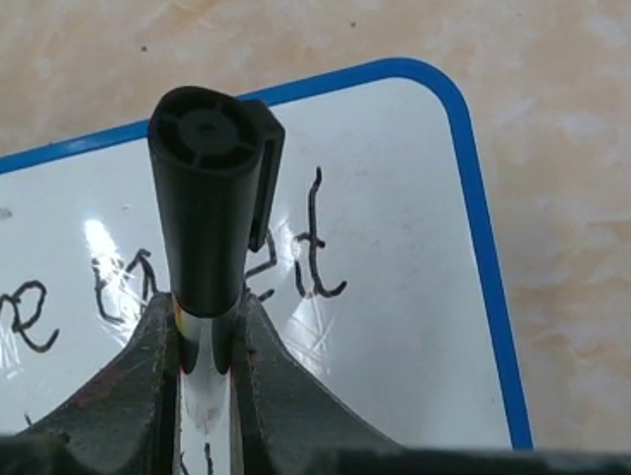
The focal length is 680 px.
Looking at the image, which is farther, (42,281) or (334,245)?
(42,281)

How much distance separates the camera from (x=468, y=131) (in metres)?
0.197

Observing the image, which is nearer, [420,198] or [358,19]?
[420,198]

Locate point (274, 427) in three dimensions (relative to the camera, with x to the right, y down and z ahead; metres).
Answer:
(-0.005, 0.023, 0.084)

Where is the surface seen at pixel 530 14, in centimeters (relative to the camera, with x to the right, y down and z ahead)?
(11.4, -11.9, 37.0)

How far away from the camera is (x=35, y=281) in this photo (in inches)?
9.10

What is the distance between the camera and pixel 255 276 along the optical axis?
21.5 centimetres

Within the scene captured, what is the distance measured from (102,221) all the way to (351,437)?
16.3 cm

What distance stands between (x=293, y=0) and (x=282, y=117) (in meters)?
0.241

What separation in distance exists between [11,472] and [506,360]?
0.188m

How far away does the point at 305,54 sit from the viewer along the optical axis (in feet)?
1.306

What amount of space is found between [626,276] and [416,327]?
14.0 centimetres

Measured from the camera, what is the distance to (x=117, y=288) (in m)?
0.225

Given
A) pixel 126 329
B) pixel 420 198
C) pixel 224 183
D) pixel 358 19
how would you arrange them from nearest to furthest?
pixel 224 183
pixel 420 198
pixel 126 329
pixel 358 19

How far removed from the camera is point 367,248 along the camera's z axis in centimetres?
20.7

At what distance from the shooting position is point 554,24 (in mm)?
364

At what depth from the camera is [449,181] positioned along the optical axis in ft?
0.653

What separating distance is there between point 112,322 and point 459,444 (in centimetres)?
11.9

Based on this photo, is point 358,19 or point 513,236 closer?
point 513,236

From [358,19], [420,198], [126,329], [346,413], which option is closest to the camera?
[346,413]

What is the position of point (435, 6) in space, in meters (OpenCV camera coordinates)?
(0.068, -0.131, 0.388)

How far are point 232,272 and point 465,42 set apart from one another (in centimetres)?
31.6

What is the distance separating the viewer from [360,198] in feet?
0.671
